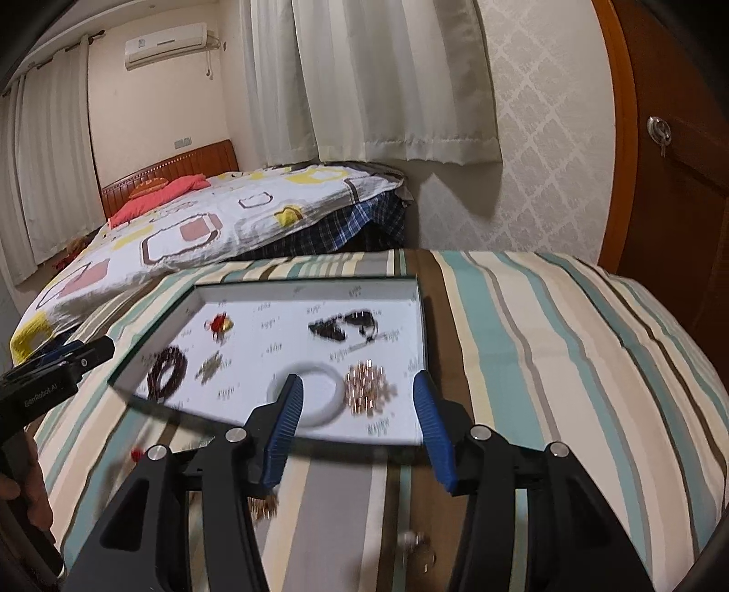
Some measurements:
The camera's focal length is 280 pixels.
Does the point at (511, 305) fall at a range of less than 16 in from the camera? Yes
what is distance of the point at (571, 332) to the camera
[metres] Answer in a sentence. The point at (571, 332) sits 0.251 m from the camera.
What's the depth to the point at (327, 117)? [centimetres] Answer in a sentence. From where the picture was taken, the point at (327, 117) is about 97.6 cm away.
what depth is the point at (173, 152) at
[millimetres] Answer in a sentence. The point at (173, 152) lies at roughly 1904 mm from the camera.
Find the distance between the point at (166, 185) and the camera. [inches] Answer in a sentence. The distance from the camera to the point at (166, 185) is 67.5 in.
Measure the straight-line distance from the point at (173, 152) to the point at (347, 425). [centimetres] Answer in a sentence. The 3D distance between the point at (173, 152) and the point at (347, 425) comes to 289.5 cm.
